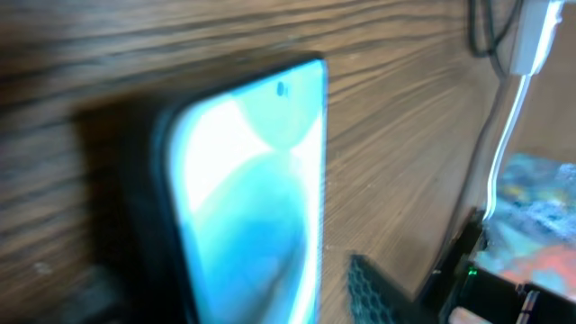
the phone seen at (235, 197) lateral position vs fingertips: Left by 0.013 m.
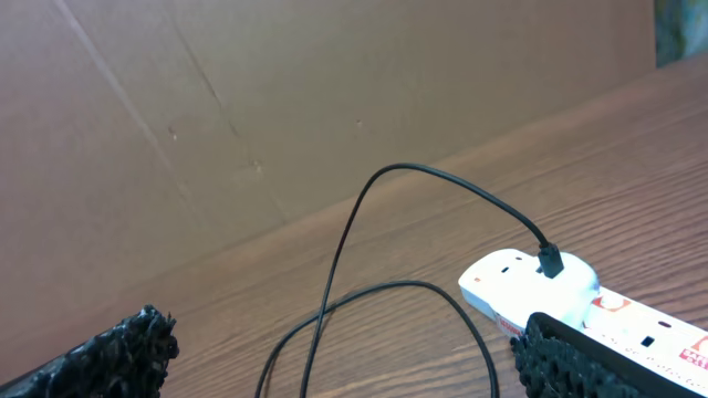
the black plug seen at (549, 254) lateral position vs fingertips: Right by 0.130 m.
